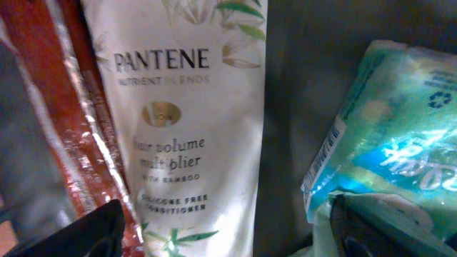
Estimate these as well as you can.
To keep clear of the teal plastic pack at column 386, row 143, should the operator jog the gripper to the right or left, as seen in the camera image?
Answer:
left
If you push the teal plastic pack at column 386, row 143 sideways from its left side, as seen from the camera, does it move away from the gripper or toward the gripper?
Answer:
away from the gripper
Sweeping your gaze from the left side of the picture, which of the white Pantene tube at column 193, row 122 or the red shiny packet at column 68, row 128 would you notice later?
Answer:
the white Pantene tube
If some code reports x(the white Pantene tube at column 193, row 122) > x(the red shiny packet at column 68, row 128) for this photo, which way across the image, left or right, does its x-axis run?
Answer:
right
